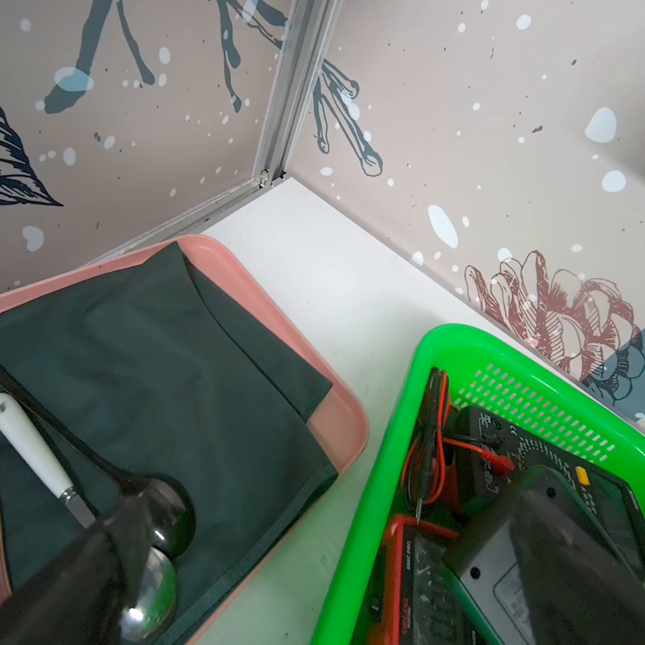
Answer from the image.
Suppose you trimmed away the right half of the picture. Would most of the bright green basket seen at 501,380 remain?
no
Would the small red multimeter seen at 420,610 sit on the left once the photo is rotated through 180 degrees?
yes
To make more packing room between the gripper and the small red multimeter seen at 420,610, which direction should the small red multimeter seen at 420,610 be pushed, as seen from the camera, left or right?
right
